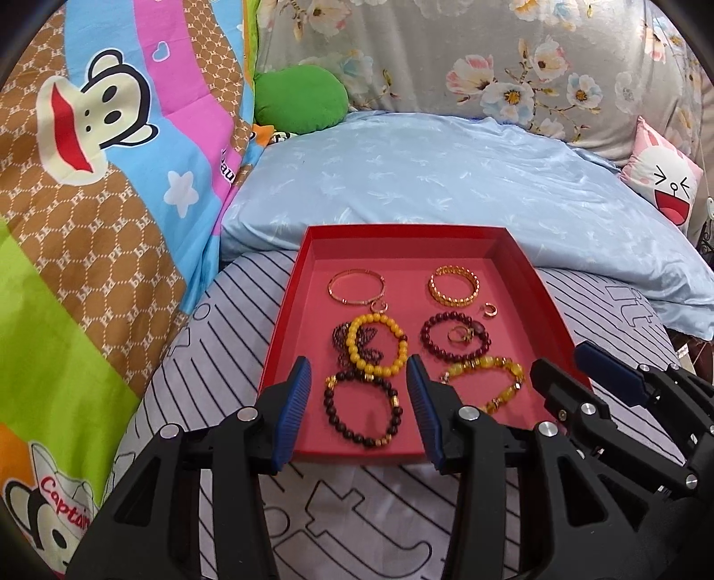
Question: How far from the camera would you say the surface at 181,286 is?
(A) 282 mm
(B) 615 mm
(C) 1344 mm
Answer: A

Question: Which is nearer to the camera, would you say: the surface at 327,470 or the surface at 294,385?
(A) the surface at 327,470
(B) the surface at 294,385
Answer: B

Question: Estimate depth: the surface at 146,231.
(A) 226 mm
(B) 371 mm
Answer: A

Question: What's nearer the camera in this picture, the surface at 171,166 or the surface at 525,184?
(A) the surface at 171,166
(B) the surface at 525,184
Answer: A

